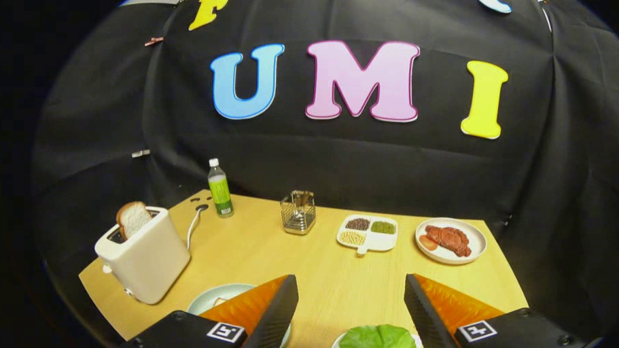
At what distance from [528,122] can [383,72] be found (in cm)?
56.1

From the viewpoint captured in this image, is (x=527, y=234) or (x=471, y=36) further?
(x=527, y=234)

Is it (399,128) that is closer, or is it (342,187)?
(399,128)

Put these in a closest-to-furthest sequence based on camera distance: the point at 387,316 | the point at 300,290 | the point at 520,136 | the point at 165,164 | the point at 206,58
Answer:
the point at 387,316
the point at 300,290
the point at 520,136
the point at 206,58
the point at 165,164

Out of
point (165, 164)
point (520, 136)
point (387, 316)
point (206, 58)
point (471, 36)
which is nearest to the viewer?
point (387, 316)

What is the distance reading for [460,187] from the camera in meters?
0.633

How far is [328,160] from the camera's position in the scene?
745 mm

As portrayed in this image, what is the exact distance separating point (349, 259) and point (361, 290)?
10.7 centimetres

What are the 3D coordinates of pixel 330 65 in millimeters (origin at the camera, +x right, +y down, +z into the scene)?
(49, -398, 635)

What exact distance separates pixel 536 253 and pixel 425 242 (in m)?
0.584

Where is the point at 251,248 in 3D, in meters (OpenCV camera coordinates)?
(-0.156, 0.212, 0.531)

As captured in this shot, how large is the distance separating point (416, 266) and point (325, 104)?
1.942ft

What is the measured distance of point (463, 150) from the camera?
0.591 meters

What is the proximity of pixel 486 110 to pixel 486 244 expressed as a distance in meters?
0.487

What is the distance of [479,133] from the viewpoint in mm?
556

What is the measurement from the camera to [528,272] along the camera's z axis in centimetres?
45.9

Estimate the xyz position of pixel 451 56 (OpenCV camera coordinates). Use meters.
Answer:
(0.413, -0.442, 0.502)

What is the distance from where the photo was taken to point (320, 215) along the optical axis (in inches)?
27.05

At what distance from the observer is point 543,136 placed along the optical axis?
0.459 m

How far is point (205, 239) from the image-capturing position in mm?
576

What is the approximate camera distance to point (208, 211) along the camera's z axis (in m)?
0.765

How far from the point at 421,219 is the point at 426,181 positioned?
0.154 metres
